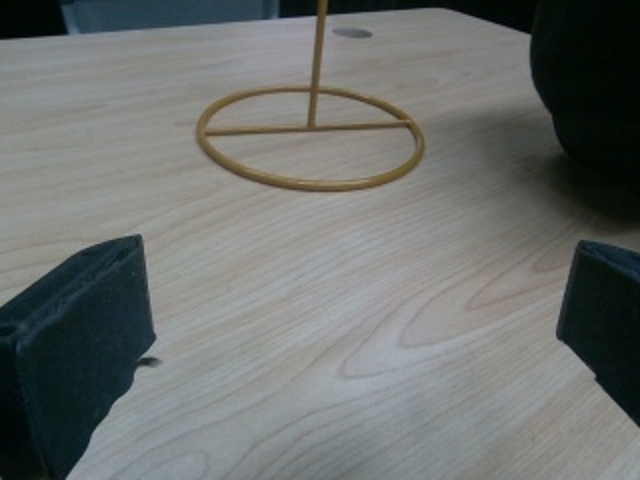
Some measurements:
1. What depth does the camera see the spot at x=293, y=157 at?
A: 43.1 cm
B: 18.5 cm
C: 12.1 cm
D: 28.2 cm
D
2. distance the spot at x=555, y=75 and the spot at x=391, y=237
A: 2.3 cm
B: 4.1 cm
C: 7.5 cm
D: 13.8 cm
D
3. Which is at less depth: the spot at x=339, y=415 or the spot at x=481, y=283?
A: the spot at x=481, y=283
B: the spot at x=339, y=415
B
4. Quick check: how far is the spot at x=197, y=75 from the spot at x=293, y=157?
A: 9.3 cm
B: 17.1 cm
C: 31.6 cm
B
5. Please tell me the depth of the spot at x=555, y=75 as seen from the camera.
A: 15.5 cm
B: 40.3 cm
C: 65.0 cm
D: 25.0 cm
D
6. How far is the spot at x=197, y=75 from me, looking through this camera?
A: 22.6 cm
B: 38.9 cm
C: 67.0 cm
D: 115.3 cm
B
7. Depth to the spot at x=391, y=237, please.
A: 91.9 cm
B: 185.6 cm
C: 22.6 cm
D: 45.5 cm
C
